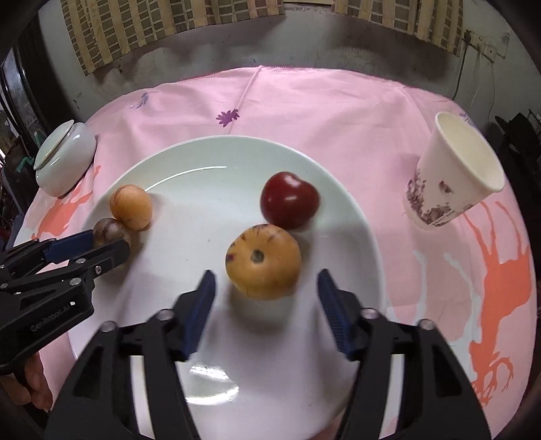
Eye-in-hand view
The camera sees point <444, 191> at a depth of 10 centimeters.
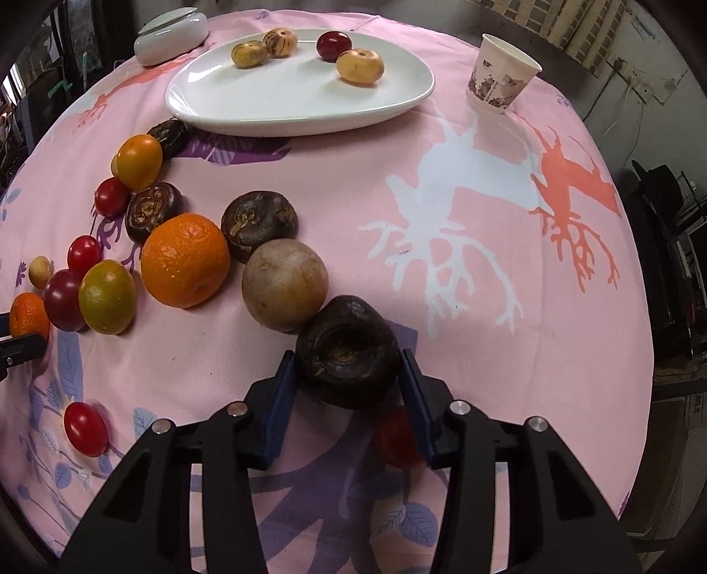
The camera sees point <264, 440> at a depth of 6 centimeters.
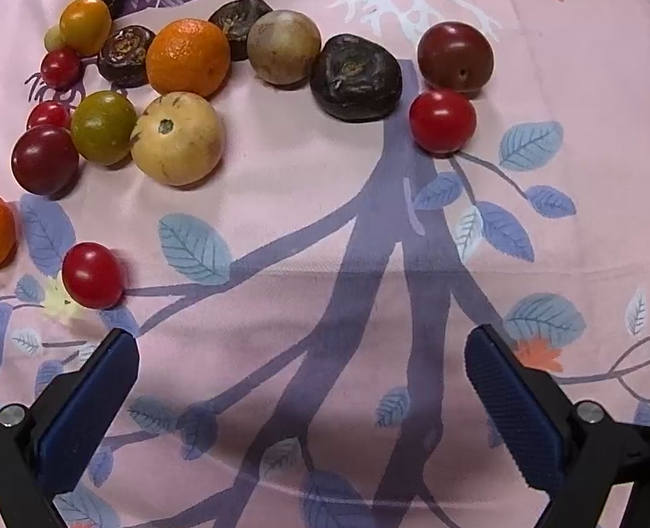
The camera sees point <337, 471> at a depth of 15 centimeters.
